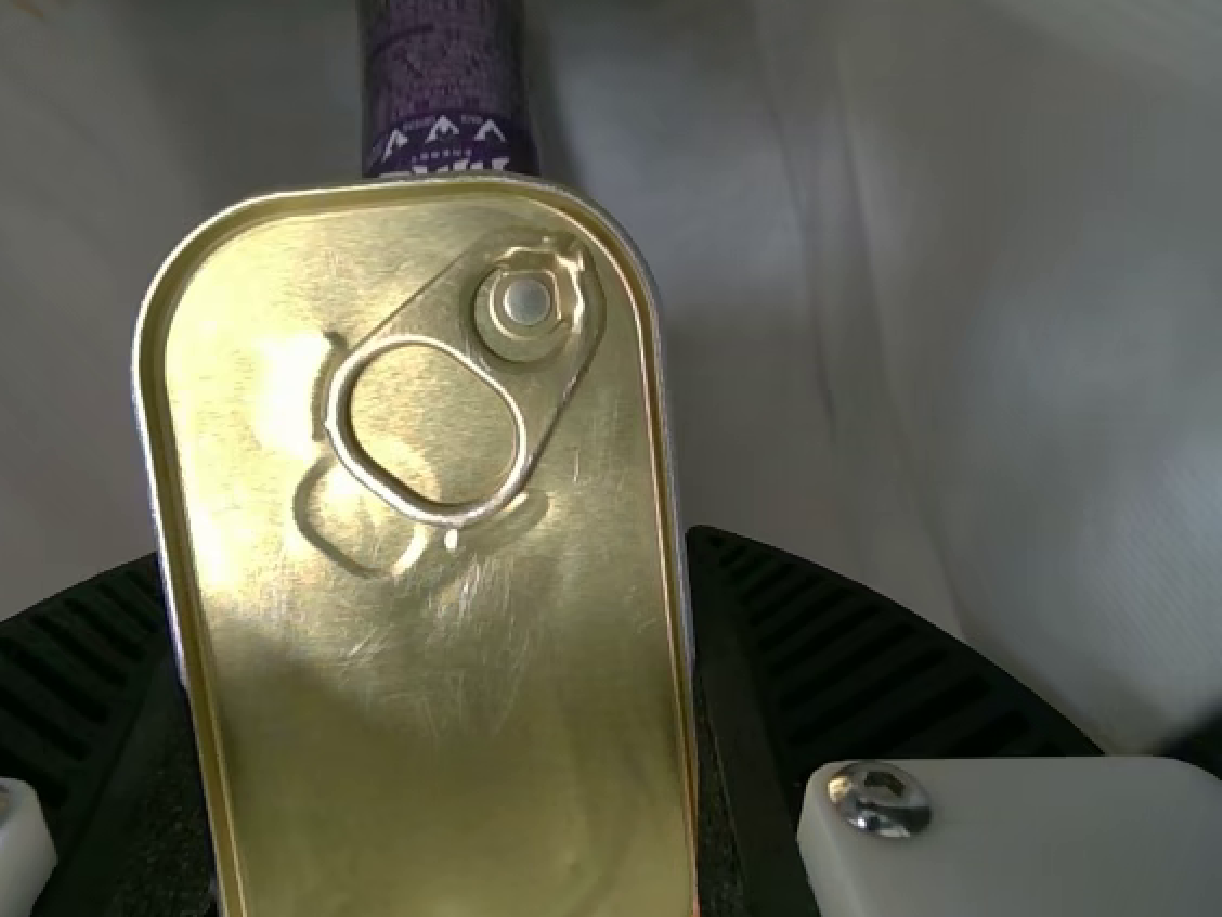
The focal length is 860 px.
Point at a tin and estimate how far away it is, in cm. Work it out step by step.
Location: (401, 386)
Opposite edges: (173, 630), (680, 581)
Size in the image = √((680 - 173)² + (630 - 581)²) = 509 px
True size ≈ 5.2 cm
Distance from the camera = focal length × true size / size in the image = 860 × 5.2 / 509 = 8.8 cm
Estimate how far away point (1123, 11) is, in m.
0.26
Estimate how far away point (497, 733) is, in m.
0.09
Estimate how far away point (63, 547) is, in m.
0.25
